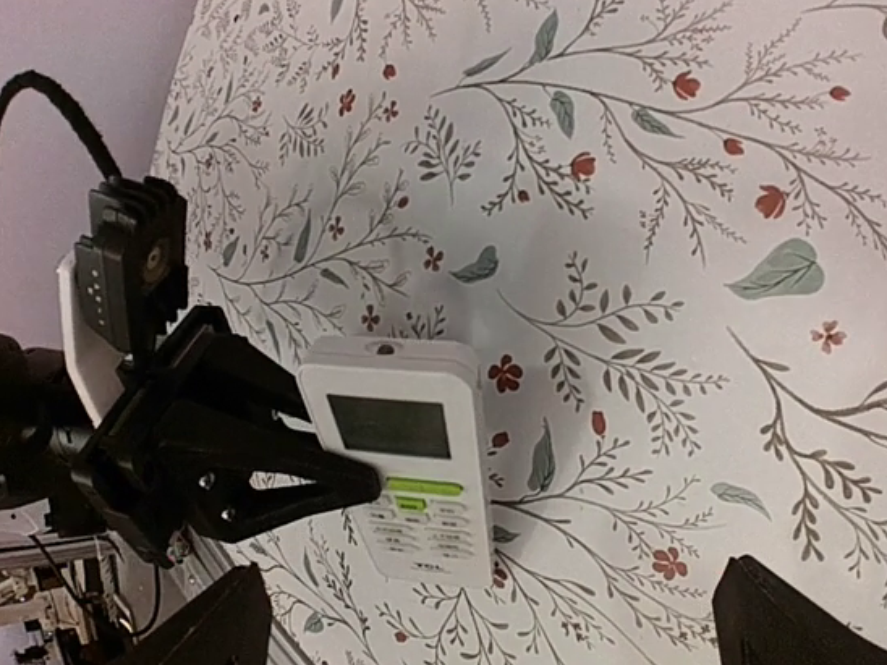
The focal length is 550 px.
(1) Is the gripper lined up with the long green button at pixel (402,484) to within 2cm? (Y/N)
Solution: N
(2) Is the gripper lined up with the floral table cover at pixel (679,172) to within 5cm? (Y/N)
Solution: N
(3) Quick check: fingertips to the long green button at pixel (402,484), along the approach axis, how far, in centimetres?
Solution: 8.0cm
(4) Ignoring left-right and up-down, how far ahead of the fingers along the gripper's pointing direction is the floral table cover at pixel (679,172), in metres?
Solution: 0.132m
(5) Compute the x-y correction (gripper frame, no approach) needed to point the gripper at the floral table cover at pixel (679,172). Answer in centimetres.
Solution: right by 7.1cm, up by 5.5cm
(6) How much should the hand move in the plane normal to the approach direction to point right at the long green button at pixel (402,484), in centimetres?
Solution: left by 2.9cm, down by 4.2cm
